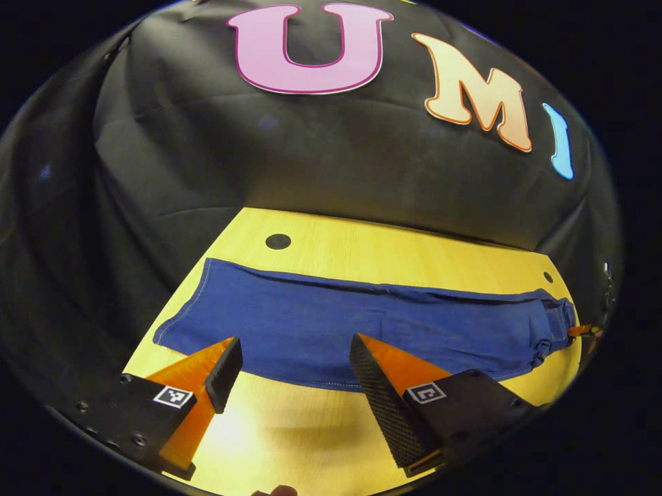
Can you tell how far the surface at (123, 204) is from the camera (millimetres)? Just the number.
429
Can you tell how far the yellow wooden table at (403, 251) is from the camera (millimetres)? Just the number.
443
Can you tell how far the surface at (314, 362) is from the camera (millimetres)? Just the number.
234
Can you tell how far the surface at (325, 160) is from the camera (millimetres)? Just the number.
404
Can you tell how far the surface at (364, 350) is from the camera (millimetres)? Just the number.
120
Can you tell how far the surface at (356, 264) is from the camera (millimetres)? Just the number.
400
